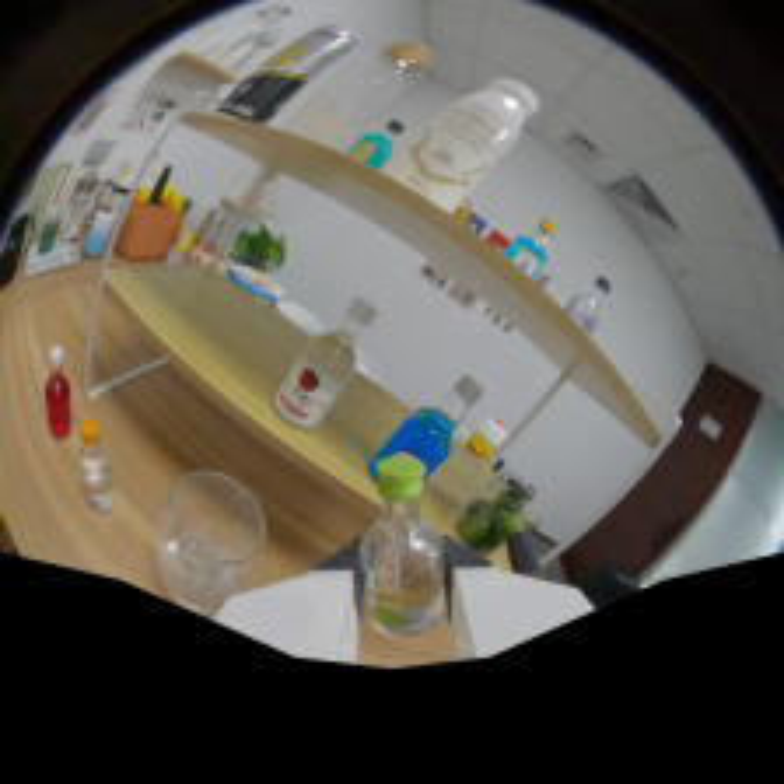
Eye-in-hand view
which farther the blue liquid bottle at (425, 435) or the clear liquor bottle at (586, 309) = clear liquor bottle
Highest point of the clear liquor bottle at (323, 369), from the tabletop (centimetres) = 25
